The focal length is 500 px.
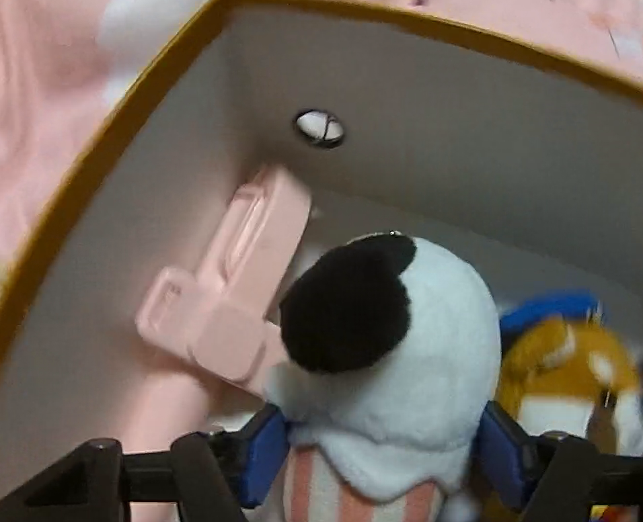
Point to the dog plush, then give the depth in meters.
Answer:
[583, 370], 0.153 meters

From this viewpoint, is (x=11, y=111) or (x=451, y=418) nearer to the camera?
(x=451, y=418)

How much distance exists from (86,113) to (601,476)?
0.331 metres

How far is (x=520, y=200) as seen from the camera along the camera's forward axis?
0.207 m

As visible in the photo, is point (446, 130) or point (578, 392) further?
point (446, 130)

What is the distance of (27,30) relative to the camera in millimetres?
277

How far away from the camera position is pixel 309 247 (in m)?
0.242

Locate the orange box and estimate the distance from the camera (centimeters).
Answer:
[57, 215], 12.9 centimeters

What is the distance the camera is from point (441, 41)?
153 millimetres

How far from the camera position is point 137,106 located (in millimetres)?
148

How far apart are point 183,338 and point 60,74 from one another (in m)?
0.229

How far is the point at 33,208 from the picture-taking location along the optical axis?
0.268 metres

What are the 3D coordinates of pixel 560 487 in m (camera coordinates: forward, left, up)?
(0.070, -0.039, -0.037)

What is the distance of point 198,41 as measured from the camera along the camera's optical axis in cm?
16.4

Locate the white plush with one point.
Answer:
(399, 355)

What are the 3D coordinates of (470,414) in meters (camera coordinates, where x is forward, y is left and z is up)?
(0.120, -0.037, -0.039)

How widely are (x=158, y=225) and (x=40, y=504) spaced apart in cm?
12.5

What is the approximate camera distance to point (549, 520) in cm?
6.1

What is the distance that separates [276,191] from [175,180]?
0.148ft

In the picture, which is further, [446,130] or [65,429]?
[446,130]
